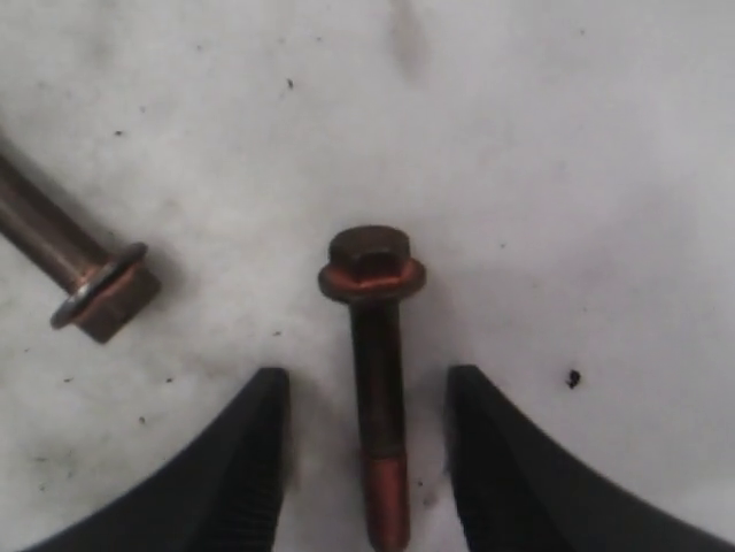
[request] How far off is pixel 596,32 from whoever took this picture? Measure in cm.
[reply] 11.1 centimetres.
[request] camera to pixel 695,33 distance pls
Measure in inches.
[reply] 4.5 inches.
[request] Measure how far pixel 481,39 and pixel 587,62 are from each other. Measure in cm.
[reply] 2.2 centimetres.
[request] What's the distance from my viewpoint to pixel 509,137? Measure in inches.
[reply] 4.5 inches.
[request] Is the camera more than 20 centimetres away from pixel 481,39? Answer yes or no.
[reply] No.
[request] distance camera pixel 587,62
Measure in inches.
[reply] 4.4 inches.
